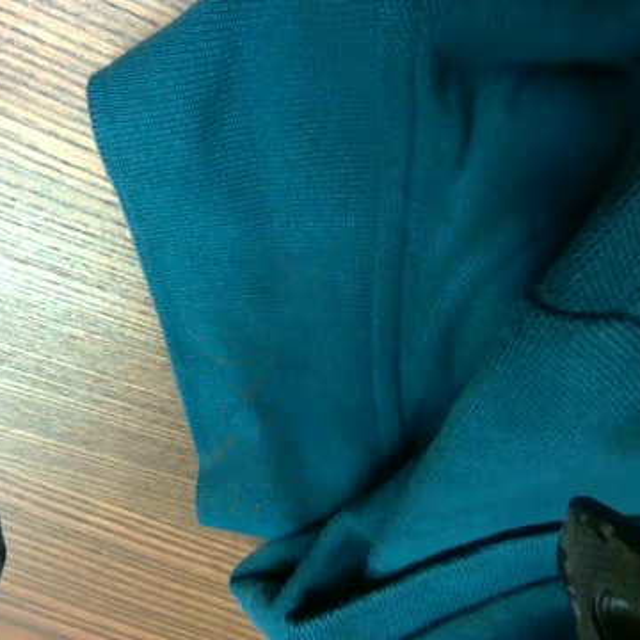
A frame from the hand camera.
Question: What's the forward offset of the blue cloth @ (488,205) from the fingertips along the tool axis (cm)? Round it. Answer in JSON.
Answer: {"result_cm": 7}

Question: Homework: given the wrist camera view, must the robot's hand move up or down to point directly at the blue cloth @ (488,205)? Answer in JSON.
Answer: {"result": "up"}

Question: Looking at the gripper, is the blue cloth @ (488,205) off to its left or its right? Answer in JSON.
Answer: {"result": "right"}

